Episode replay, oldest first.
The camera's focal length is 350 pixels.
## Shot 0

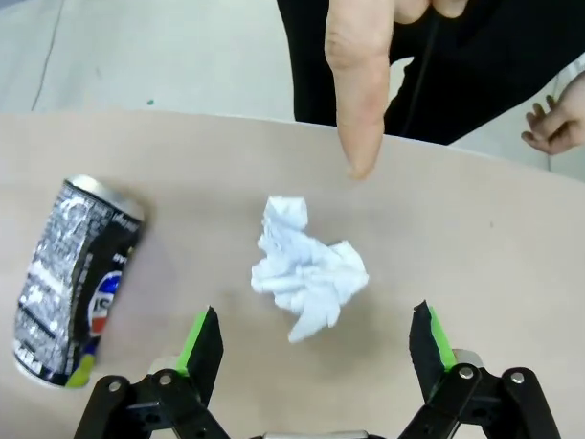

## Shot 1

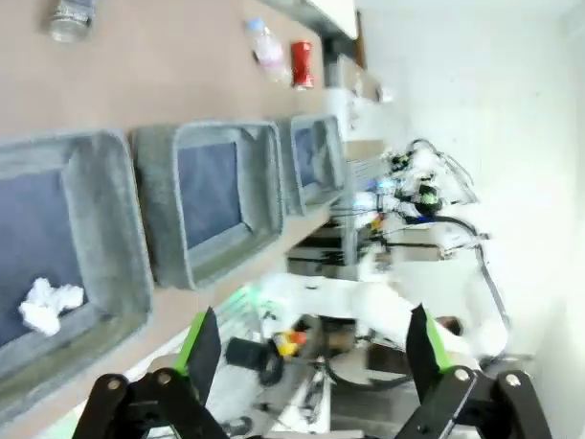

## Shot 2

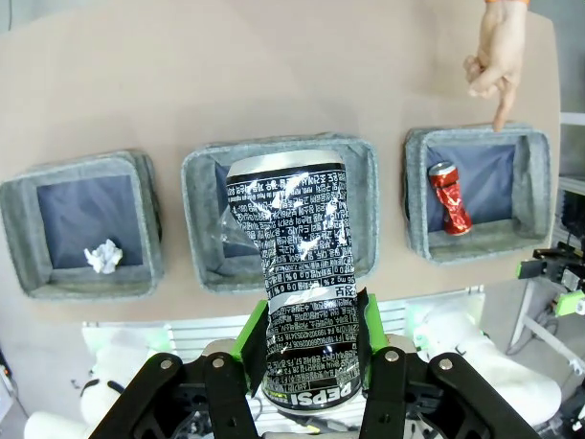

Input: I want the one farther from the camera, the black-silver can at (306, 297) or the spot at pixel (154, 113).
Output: The spot at pixel (154, 113)
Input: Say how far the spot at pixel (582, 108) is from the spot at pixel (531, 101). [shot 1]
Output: Approx. 52.7 cm
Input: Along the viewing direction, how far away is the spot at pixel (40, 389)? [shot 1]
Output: Approx. 22.4 cm
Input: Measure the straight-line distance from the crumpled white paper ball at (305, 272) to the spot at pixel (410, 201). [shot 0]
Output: Approx. 8.0 cm
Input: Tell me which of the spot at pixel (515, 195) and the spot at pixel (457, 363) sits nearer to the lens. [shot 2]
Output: The spot at pixel (457, 363)
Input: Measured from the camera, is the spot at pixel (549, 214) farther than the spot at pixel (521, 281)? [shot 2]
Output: No
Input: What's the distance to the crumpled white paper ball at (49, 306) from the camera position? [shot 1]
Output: Approx. 28.6 cm
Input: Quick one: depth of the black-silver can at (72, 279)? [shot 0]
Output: Approx. 14.3 cm
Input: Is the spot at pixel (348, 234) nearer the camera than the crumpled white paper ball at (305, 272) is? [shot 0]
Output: No
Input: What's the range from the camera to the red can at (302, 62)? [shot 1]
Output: Approx. 81.8 cm
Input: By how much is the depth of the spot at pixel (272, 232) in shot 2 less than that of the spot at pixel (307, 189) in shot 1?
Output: 78.8 cm
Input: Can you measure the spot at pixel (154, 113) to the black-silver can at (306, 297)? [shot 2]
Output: Approx. 48.6 cm
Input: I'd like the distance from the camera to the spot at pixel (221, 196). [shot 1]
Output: Approx. 59.7 cm
